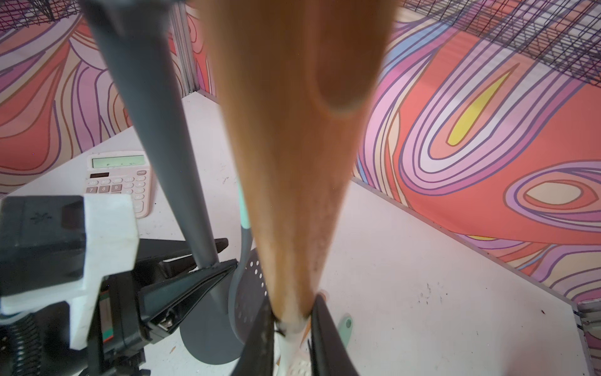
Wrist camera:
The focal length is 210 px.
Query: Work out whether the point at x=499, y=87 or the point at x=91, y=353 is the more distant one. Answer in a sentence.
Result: Out of the point at x=499, y=87 and the point at x=91, y=353, the one further from the camera is the point at x=499, y=87.
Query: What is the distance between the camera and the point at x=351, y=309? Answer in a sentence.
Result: Relative to the camera, the point at x=351, y=309 sits at a depth of 39.9 centimeters.
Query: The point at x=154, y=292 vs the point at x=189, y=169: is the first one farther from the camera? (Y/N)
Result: Y
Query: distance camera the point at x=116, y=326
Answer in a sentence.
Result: In this image, the depth of the point at x=116, y=326 is roughly 13.6 centimeters.
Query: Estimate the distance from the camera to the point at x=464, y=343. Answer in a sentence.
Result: Judging by eye, the point at x=464, y=343 is 40.1 centimeters from the camera.
